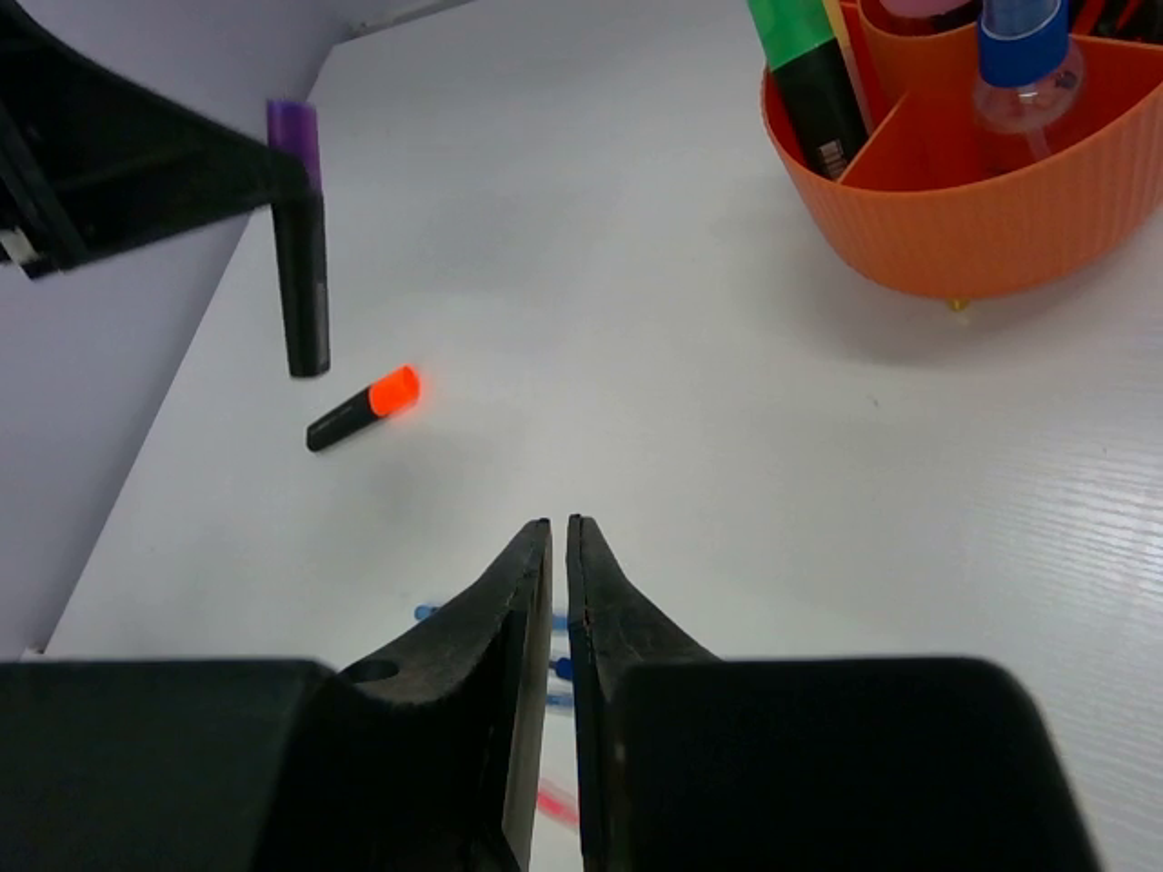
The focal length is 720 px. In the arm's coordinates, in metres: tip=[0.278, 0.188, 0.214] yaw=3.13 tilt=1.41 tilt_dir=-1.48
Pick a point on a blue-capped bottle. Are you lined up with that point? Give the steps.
Blue-capped bottle: pixel (1031, 71)
Where the gripper would land if lowered straight down: (825, 677)
Error right in the image ~ 0.121 m
Error up in the image ~ 0.142 m
Image right, in the arm's axes = (cos(yaw), sin(yaw)) = (cos(3.13), sin(3.13)) = (-1.000, 0.012)
Image up, in the arm's axes = (-sin(yaw), cos(yaw)) = (-0.012, -1.000)
Move = error right * image right + error up * image up = 0.121 * (-1.000, 0.012) + 0.142 * (-0.012, -1.000) = (-0.123, -0.141) m
Target = tip + move = (0.278, 0.188) + (-0.123, -0.141) = (0.155, 0.047) m
Distance to move = sqrt((-0.123)**2 + (-0.141)**2) = 0.187 m
Lined up (within 0.02 m)? 0.187 >= 0.02, so no
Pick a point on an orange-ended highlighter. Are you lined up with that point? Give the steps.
Orange-ended highlighter: pixel (386, 398)
Where the gripper would land if lowered straight down: (825, 677)
Error right in the image ~ -0.256 m
Error up in the image ~ 0.208 m
Image right, in the arm's axes = (cos(yaw), sin(yaw)) = (cos(3.13), sin(3.13)) = (-1.000, 0.012)
Image up, in the arm's axes = (-sin(yaw), cos(yaw)) = (-0.012, -1.000)
Move = error right * image right + error up * image up = -0.256 * (-1.000, 0.012) + 0.208 * (-0.012, -1.000) = (0.254, -0.211) m
Target = tip + move = (0.278, 0.188) + (0.254, -0.211) = (0.532, -0.023) m
Distance to move = sqrt(0.254**2 + (-0.211)**2) = 0.330 m
Lined up (within 0.02 m)? 0.330 >= 0.02, so no
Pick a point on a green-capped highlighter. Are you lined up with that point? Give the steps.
Green-capped highlighter: pixel (805, 59)
Where the gripper would land if lowered straight down: (825, 677)
Error right in the image ~ 0.062 m, after correcting for the viewing angle (in raw pixels, the point is left of the landing spot)
Error up in the image ~ 0.205 m
Image right, in the arm's axes = (cos(yaw), sin(yaw)) = (cos(3.13), sin(3.13)) = (-1.000, 0.012)
Image up, in the arm's axes = (-sin(yaw), cos(yaw)) = (-0.012, -1.000)
Move = error right * image right + error up * image up = 0.062 * (-1.000, 0.012) + 0.205 * (-0.012, -1.000) = (-0.064, -0.204) m
Target = tip + move = (0.278, 0.188) + (-0.064, -0.204) = (0.214, -0.016) m
Distance to move = sqrt((-0.064)**2 + (-0.204)**2) = 0.214 m
Lined up (within 0.02 m)? 0.214 >= 0.02, so no
